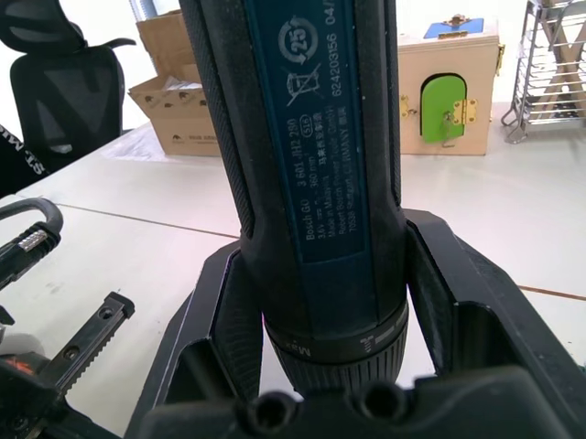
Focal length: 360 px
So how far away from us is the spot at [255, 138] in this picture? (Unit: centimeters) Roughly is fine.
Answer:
6
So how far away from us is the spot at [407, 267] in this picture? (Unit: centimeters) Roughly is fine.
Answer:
8
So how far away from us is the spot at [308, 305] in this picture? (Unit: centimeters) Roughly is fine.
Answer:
8
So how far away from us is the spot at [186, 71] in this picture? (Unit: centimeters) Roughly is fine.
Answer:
55
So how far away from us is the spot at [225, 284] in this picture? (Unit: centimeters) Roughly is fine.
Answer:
7
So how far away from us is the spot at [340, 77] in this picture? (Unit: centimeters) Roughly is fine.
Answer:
6
